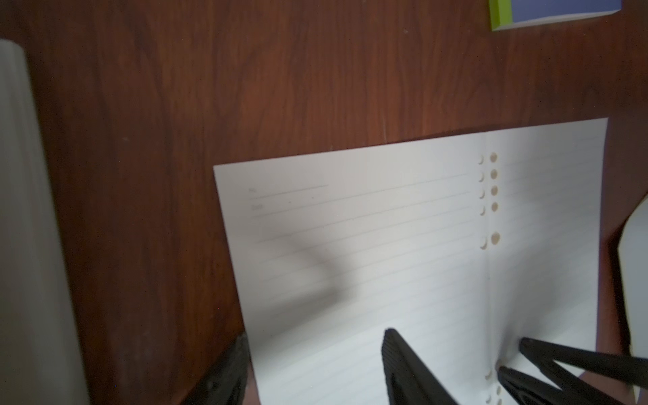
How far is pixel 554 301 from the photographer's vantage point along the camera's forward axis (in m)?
0.183

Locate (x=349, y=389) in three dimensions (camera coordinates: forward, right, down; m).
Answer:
(0.117, 0.015, 0.088)

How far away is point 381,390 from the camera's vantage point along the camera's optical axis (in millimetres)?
125

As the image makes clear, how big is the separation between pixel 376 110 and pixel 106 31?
0.103 metres

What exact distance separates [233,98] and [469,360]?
0.651 ft

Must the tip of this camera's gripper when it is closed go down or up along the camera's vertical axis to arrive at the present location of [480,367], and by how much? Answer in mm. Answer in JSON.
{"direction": "down", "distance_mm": 51}

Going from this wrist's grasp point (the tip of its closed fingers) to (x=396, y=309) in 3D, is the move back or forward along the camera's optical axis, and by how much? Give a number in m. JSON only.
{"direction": "forward", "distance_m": 0.028}

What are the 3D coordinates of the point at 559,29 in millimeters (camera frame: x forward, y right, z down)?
(159, 168, -116)

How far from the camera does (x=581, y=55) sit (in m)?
0.172

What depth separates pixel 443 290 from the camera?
0.135 meters

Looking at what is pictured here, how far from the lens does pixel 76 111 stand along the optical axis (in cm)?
7.1

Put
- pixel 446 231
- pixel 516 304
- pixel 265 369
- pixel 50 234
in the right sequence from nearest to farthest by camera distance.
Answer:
1. pixel 50 234
2. pixel 265 369
3. pixel 446 231
4. pixel 516 304

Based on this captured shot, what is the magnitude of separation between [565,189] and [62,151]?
0.952 feet

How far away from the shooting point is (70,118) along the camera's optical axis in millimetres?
70

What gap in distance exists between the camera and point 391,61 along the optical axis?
111mm

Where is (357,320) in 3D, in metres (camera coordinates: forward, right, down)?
(0.115, 0.019, 0.054)

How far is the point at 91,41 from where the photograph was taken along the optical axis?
71 mm

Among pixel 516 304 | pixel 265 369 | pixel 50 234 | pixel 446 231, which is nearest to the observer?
pixel 50 234

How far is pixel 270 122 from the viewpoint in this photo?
92mm

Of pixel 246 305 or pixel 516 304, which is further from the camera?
pixel 516 304

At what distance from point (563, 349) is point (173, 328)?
0.748 ft

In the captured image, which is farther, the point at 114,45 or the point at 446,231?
the point at 446,231

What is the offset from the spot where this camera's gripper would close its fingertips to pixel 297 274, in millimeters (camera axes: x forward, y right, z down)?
(6, -10, -22)

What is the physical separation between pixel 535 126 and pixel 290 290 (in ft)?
0.631

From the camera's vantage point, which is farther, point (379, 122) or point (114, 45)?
point (379, 122)

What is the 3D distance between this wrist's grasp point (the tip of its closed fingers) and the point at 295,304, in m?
0.016

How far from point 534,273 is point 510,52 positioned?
14.6 centimetres
